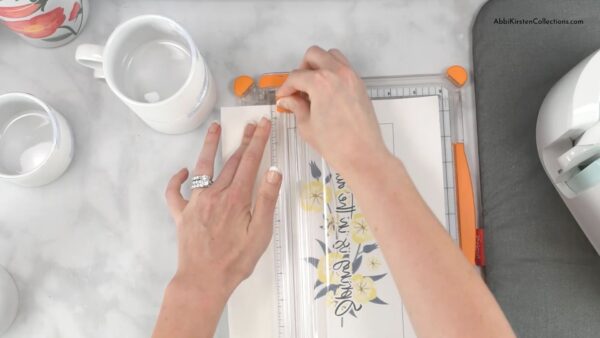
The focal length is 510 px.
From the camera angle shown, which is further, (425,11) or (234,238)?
(425,11)

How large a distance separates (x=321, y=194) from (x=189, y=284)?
174 mm

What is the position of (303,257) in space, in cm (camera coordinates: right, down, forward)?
(0, 10, 56)

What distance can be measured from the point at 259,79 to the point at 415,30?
7.7 inches

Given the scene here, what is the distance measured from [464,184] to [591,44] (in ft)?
0.72

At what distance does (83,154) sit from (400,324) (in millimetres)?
409

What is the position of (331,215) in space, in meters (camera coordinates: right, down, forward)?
(0.03, 0.05, 0.56)

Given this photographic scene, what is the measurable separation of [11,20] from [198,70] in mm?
202

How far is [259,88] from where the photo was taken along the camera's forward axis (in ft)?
1.94

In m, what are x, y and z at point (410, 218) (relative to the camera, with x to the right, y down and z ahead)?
(0.10, 0.04, 0.44)

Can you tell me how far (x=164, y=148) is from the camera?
592mm

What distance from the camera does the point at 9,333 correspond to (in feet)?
1.86

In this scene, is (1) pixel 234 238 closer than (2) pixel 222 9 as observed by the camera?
Yes

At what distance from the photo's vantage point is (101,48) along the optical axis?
510mm

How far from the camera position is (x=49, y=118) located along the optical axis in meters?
0.55

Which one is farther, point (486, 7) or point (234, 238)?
point (486, 7)

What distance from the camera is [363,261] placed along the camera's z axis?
1.82 feet

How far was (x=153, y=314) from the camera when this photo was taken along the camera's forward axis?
0.57 meters

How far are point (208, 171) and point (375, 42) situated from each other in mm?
250

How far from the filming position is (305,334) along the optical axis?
0.55m

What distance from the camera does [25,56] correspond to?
1.99 feet
